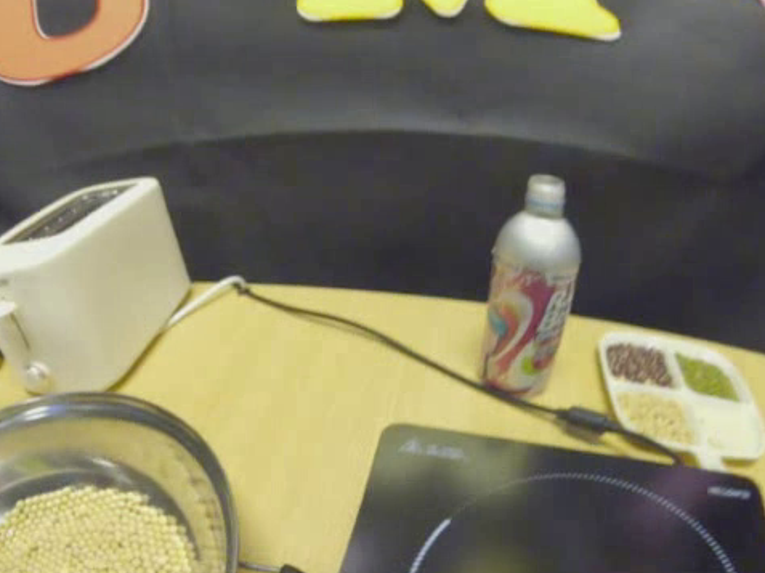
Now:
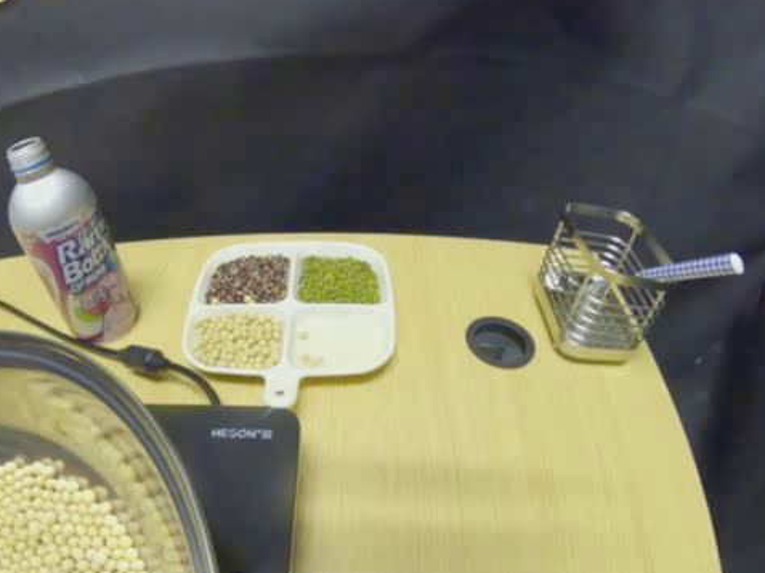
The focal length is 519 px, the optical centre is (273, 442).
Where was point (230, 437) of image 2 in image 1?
[720, 495]
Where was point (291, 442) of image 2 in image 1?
[757, 504]
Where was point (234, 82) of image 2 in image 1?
[610, 177]
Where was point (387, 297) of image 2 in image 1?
[748, 399]
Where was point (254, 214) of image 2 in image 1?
[590, 302]
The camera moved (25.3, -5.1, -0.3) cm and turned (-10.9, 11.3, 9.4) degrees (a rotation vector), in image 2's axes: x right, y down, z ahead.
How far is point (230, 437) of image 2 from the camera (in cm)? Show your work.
In image 1: (720, 495)
Lens distortion: too large to triangulate
Estimated depth ≈ 28.3 cm
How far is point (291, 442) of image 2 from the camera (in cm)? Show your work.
In image 1: (757, 504)
Lens distortion: too large to triangulate
Estimated depth ≈ 27.8 cm
